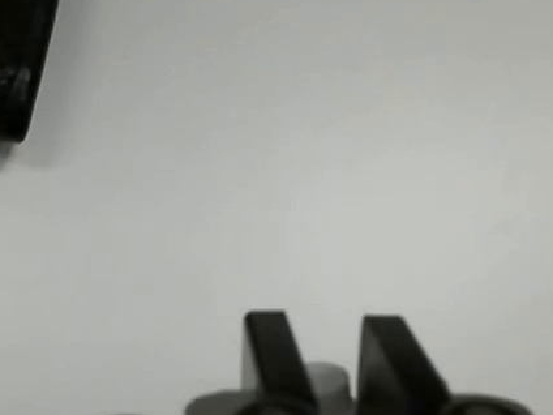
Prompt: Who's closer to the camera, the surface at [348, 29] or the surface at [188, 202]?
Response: The surface at [188, 202].

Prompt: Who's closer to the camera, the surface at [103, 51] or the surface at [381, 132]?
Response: The surface at [103, 51].

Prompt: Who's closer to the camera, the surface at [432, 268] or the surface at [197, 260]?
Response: The surface at [197, 260].

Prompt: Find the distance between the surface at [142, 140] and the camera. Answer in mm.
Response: 346 mm.

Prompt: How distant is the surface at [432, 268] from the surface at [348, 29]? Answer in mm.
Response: 107 mm.

